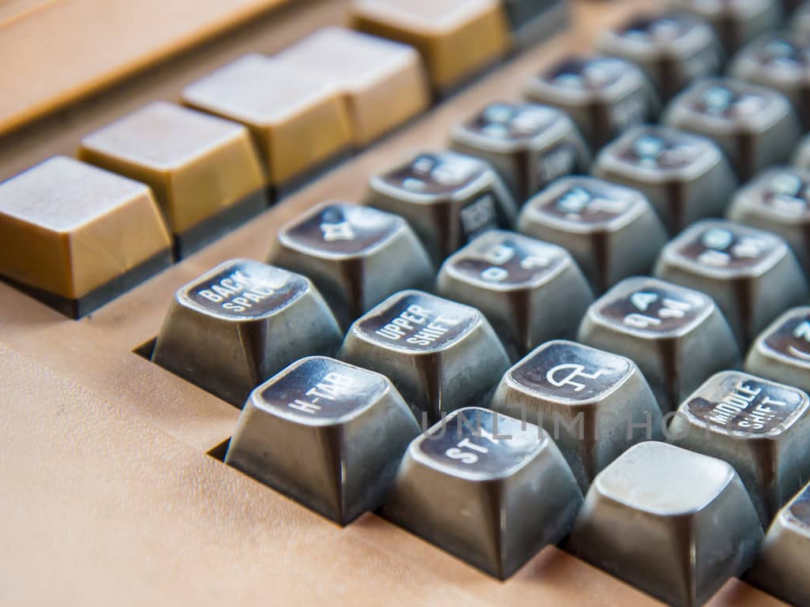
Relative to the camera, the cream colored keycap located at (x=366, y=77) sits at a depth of 24 cm.
